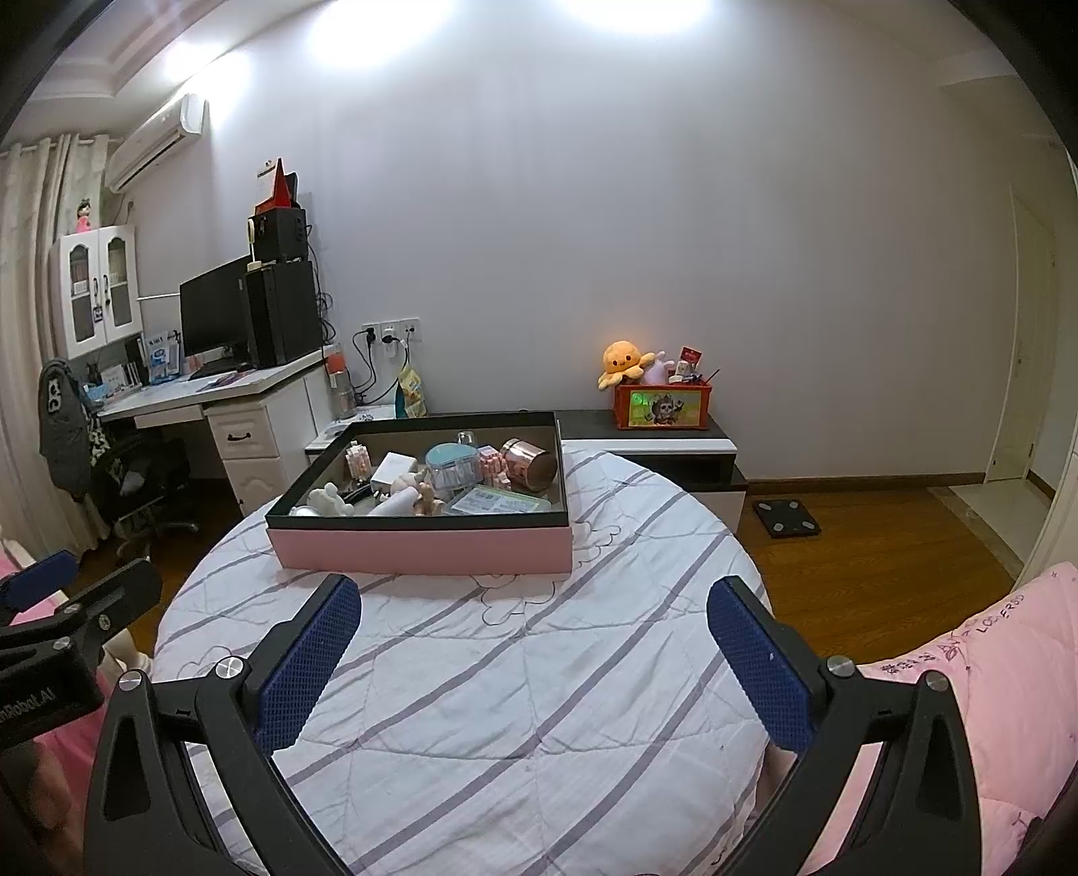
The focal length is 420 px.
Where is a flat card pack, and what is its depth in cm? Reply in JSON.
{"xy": [502, 503], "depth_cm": 38.0}
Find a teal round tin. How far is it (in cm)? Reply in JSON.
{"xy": [453, 467], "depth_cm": 40.1}
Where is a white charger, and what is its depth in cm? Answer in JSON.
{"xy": [395, 469], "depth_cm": 45.6}
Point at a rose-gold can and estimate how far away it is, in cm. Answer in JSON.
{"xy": [531, 463], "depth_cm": 43.3}
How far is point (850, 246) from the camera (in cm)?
117.8
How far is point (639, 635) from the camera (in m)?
0.27
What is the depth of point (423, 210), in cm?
130.2
